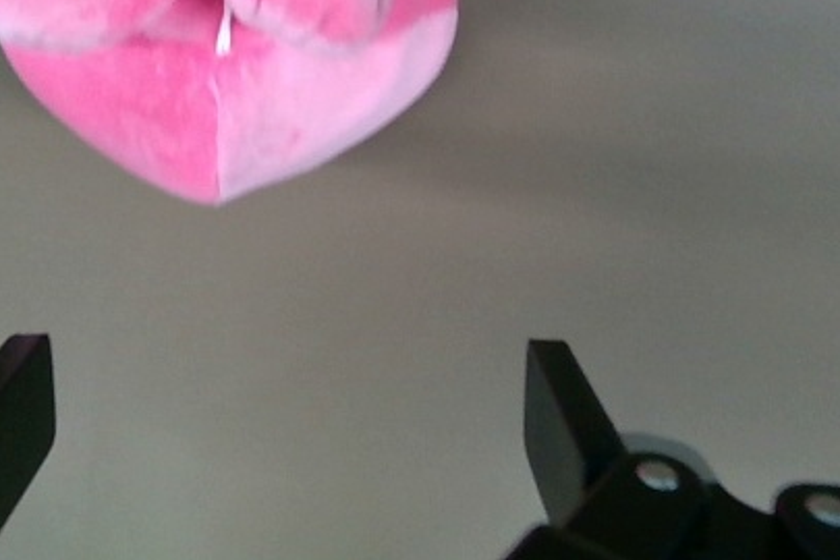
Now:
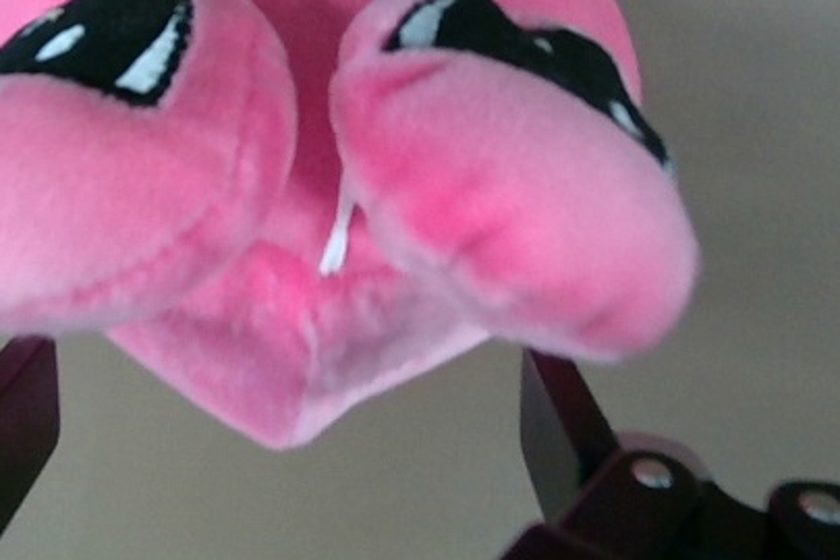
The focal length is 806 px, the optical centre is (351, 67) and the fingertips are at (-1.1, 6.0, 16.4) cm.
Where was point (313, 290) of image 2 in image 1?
[215, 66]
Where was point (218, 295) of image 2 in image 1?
[165, 81]
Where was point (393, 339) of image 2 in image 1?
[268, 98]
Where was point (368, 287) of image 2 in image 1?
[245, 62]
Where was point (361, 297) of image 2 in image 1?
[243, 69]
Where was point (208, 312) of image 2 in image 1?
[161, 97]
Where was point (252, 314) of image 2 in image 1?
[186, 93]
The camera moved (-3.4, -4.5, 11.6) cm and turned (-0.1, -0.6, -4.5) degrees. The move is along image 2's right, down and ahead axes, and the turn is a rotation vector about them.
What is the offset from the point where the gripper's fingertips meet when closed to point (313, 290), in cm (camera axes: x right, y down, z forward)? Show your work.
Match in image 1: (215, 66)
Lens distortion: small
With the camera's turn undone = (215, 66) rotated by (0.1, 0.6, 4.5) degrees = (224, 54)
Disparity in y = 54 - 290 = -236 px
Pixels from centre = 54 - 67 = -13 px
Depth = (focal length * move down - pixels from centre * move ahead) / disparity = (806 * (-4.5) - (-13) * 11.6) / (-236) = (-3627 - (-150.8)) / (-236) = -3476.2 / (-236) = 14.7 cm
Right of the camera = (x - centre x) * depth / focal length = (313 - 351) * 14.7 / 806 = -0.7 cm
Down from the camera = (y - centre y) * depth / focal length = (290 - 67) * 14.7 / 806 = 4.1 cm
From the fingertips = (right, down, depth) - fingertips = (-0.7, 4.1, 14.7) - (-1.1, 6.0, 16.4) = (0.4, -1.9, -1.7) cm
Between the fingers? no
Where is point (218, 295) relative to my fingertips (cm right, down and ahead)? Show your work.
Match in image 1: (165, 81)
Lens distortion: small
With the camera's turn undone = (165, 81) rotated by (0.1, 0.6, 4.5) degrees = (173, 65)
Disparity in y = 65 - 295 = -230 px
Pixels from centre = 65 - 67 = -2 px
Depth = (focal length * move down - pixels from centre * move ahead) / disparity = (806 * (-4.5) - (-2) * 11.6) / (-230) = (-3627 - (-23.2)) / (-230) = -3603.8 / (-230) = 15.7 cm
Right of the camera = (x - centre x) * depth / focal length = (218 - 351) * 15.7 / 806 = -2.6 cm
Down from the camera = (y - centre y) * depth / focal length = (295 - 67) * 15.7 / 806 = 4.4 cm
From the fingertips = (right, down, depth) - fingertips = (-2.6, 4.4, 15.7) - (-1.1, 6.0, 16.4) = (-1.5, -1.6, -0.7) cm
Between the fingers? maybe
